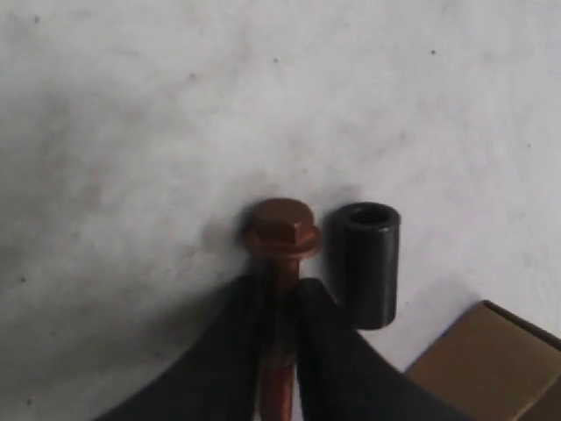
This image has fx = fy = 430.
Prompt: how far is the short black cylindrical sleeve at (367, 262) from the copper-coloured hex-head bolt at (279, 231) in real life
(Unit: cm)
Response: about 2.5 centimeters

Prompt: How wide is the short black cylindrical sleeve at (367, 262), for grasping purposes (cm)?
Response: about 1.6 centimeters

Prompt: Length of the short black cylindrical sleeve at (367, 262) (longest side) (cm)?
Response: about 3.4 centimeters

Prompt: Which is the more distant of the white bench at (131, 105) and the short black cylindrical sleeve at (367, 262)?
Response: the short black cylindrical sleeve

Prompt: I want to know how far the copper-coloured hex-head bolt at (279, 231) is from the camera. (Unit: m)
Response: about 0.100 meters

